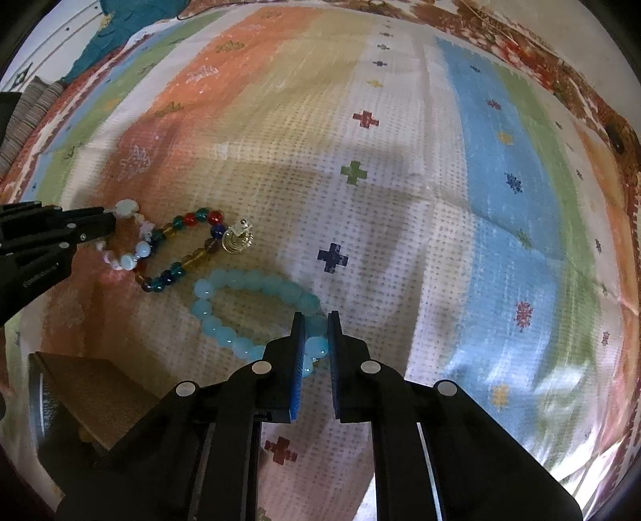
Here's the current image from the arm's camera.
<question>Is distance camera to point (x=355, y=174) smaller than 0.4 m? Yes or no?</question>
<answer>yes</answer>
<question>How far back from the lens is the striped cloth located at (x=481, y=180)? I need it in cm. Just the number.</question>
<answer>15.5</answer>
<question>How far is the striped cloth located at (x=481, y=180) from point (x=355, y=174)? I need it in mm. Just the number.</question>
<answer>103</answer>
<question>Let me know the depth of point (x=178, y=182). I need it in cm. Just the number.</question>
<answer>15.2</answer>
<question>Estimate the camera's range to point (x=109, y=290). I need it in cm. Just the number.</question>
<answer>12.9</answer>
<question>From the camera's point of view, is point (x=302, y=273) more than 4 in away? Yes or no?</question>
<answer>yes</answer>
